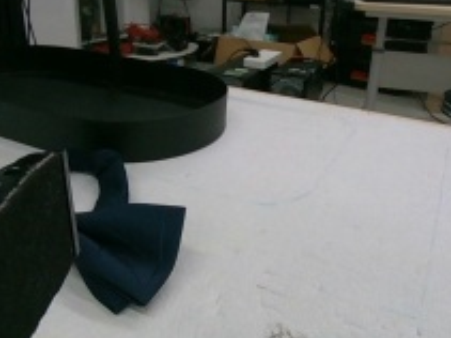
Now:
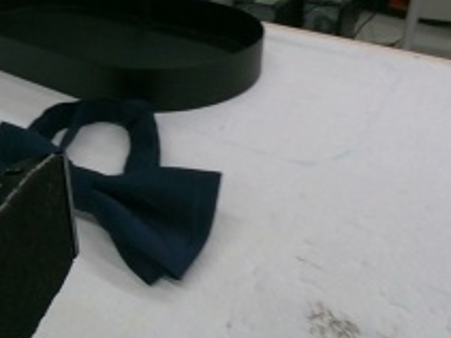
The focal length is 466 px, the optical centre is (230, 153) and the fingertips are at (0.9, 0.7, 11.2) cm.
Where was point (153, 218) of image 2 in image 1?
[121, 251]
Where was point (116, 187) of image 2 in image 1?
[86, 222]
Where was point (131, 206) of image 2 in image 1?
[99, 240]
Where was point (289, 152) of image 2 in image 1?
[251, 195]
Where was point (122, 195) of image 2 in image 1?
[91, 230]
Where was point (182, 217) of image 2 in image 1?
[149, 248]
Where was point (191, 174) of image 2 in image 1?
[157, 209]
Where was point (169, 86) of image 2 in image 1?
[138, 138]
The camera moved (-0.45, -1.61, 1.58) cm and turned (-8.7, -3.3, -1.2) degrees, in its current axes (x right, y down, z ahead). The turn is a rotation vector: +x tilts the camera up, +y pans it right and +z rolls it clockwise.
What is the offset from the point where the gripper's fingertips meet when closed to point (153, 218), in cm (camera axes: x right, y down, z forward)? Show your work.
Match in image 1: (121, 251)
Lens distortion: small
With the camera's turn undone = (121, 251) rotated by (8.7, 3.3, 1.2) degrees = (150, 176)
Shift in y = 176 - 218 = -42 px
Pixels from centre = 176 - 153 = 23 px
Depth = (focal length * move down - pixels from centre * move ahead) / shift = (466 * (-1.61) - 23 * 1.58) / (-42) = (-750.26 - 36.34) / (-42) = -786.6 / (-42) = 18.7 cm
Right of the camera = (x - centre x) * depth / focal length = (153 - 230) * 18.7 / 466 = -3.1 cm
Down from the camera = (y - centre y) * depth / focal length = (218 - 153) * 18.7 / 466 = 2.6 cm
Offset = (right, down, depth) - fingertips = (-3.1, 2.6, 18.7) - (0.9, 0.7, 11.2) = (-4.0, 1.9, 7.5) cm
Is that point where the fingertips would close? no
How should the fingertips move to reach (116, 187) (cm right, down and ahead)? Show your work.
Match in image 1: (86, 222)
Lens distortion: small
With the camera's turn undone = (86, 222) rotated by (8.7, 3.3, 1.2) degrees = (116, 148)
Shift in y = 148 - 187 = -39 px
Pixels from centre = 148 - 153 = -5 px
Depth = (focal length * move down - pixels from centre * move ahead) / shift = (466 * (-1.61) - (-5) * 1.58) / (-39) = (-750.26 - (-7.9)) / (-39) = -742.36 / (-39) = 19.0 cm
Right of the camera = (x - centre x) * depth / focal length = (116 - 230) * 19.0 / 466 = -4.6 cm
Down from the camera = (y - centre y) * depth / focal length = (187 - 153) * 19.0 / 466 = 1.4 cm
Offset = (right, down, depth) - fingertips = (-4.6, 1.4, 19.0) - (0.9, 0.7, 11.2) = (-5.5, 0.7, 7.8) cm
Is that point where the fingertips would close? no
